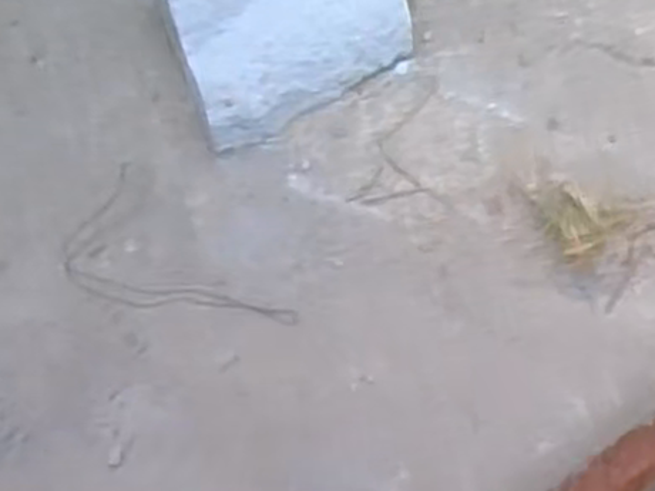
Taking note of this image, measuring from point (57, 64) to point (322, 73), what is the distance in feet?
0.82

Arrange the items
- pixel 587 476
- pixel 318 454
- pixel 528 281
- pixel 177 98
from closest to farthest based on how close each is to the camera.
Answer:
pixel 587 476 < pixel 318 454 < pixel 528 281 < pixel 177 98

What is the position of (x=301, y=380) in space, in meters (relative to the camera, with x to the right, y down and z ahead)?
(-0.018, 0.092, 0.734)

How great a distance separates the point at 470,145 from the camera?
2.884 feet

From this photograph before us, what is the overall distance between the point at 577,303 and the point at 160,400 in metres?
0.30

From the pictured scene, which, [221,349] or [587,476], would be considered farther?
[221,349]

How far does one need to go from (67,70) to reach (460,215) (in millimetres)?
379

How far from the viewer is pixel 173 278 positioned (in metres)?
0.80

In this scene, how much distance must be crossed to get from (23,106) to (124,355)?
0.947 ft

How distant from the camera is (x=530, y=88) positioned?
0.91m

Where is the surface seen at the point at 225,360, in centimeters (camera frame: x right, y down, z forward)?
(-7.1, 8.0, 75.0)

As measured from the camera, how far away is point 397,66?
3.080ft

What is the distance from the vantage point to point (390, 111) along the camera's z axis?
908mm

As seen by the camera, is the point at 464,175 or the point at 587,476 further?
the point at 464,175

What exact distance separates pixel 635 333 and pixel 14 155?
0.51 metres

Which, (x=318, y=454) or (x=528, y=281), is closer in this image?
(x=318, y=454)

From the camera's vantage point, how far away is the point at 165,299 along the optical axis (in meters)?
0.79

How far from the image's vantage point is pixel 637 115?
89.2 cm

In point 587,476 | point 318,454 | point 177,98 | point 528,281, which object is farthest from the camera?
point 177,98

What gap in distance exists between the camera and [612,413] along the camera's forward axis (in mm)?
722

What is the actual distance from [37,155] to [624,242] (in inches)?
18.68

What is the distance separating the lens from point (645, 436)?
0.65 metres

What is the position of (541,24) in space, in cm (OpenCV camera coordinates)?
(19.0, -19.6, 96.0)
